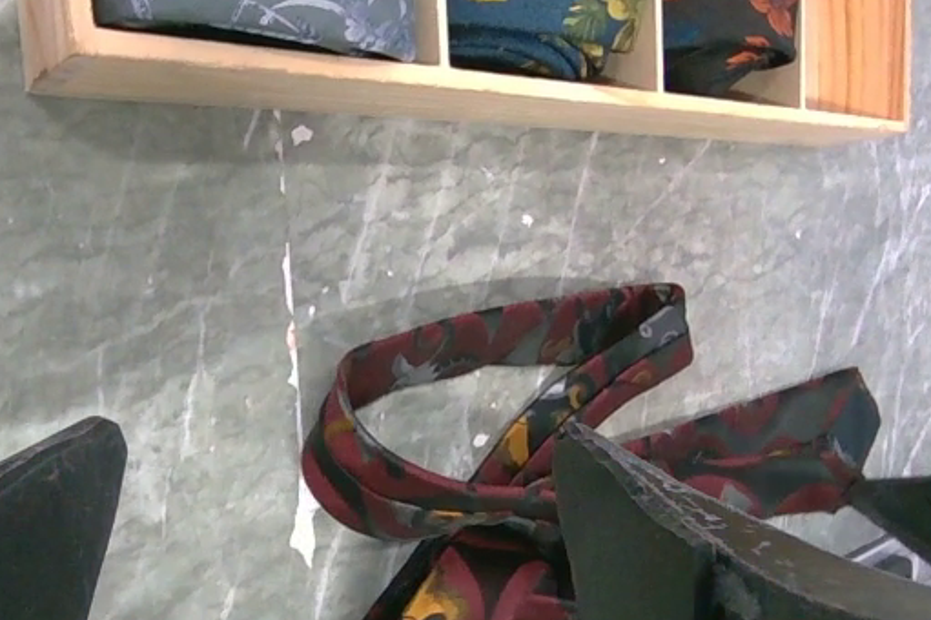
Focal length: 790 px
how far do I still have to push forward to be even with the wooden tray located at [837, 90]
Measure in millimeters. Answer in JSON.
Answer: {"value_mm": 318}
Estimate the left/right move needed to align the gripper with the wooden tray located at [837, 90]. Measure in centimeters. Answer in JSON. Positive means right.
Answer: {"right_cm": 27.4}
